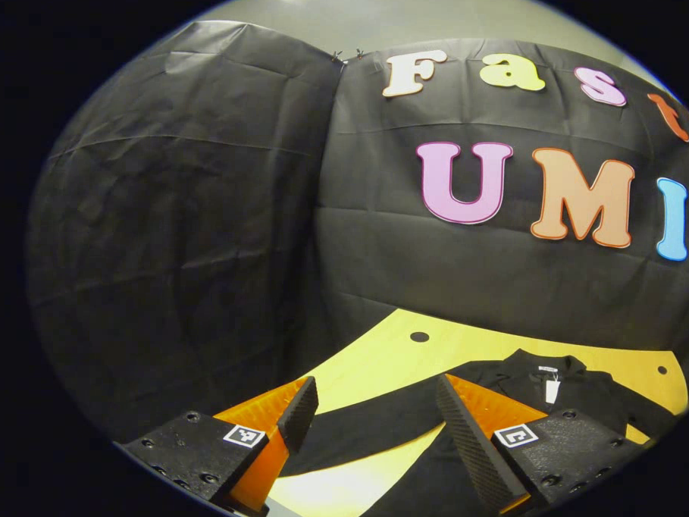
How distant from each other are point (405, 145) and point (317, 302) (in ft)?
2.737

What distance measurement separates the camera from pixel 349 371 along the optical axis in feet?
1.528

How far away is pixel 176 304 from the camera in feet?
1.666

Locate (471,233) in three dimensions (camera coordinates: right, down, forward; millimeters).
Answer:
(390, -93, 671)

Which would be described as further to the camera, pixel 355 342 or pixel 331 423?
pixel 355 342

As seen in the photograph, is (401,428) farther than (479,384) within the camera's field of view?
No

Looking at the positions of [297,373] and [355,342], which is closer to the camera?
[355,342]

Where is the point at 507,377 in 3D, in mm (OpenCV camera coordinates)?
(323, 279, 352)

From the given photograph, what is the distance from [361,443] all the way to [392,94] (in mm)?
1237

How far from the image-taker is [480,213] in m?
0.643

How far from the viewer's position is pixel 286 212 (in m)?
0.864

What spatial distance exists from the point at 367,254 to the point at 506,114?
2.607 feet

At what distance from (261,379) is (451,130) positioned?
47.65 inches

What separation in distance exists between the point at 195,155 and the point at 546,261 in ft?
3.439

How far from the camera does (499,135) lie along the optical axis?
0.549 m

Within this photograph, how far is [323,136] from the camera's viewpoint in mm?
972

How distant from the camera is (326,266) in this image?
43.22 inches

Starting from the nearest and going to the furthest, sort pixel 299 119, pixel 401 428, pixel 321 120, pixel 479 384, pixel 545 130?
pixel 401 428 → pixel 479 384 → pixel 545 130 → pixel 299 119 → pixel 321 120

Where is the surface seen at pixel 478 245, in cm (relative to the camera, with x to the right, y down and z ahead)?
(41.1, -5.0, 65.9)

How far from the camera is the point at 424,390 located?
15.13 inches

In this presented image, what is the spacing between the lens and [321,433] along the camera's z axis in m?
0.295

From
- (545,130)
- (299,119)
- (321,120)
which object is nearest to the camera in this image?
(545,130)

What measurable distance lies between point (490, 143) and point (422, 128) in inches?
10.14
